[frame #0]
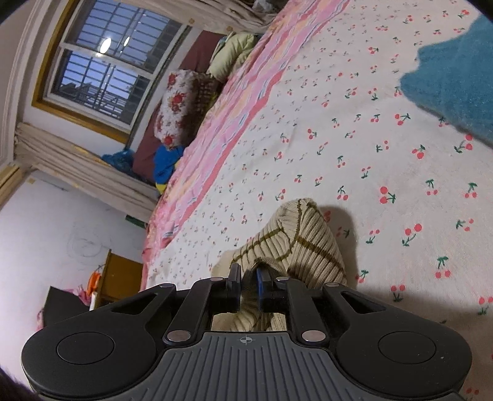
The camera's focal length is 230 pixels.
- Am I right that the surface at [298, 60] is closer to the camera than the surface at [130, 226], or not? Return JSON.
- {"result": true}
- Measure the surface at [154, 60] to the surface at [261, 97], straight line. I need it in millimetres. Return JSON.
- {"result_mm": 1988}
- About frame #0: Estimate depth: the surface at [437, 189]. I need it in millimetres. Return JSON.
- {"result_mm": 120}
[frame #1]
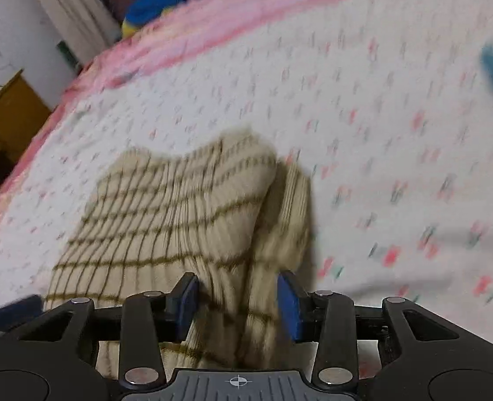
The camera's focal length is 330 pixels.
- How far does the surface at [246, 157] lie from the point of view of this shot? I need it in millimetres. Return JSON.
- {"result_mm": 231}
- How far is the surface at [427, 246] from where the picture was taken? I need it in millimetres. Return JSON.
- {"result_mm": 186}
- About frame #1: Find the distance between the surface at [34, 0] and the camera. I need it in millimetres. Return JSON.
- {"result_mm": 1803}
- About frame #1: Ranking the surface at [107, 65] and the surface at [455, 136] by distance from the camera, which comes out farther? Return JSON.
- {"result": "surface at [107, 65]"}
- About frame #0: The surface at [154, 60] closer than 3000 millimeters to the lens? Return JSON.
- {"result": true}
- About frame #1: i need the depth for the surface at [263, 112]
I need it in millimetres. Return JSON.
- {"result_mm": 364}
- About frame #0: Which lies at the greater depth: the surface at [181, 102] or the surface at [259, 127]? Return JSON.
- {"result": "surface at [181, 102]"}
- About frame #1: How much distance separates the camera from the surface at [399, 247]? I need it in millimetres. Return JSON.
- {"result_mm": 195}
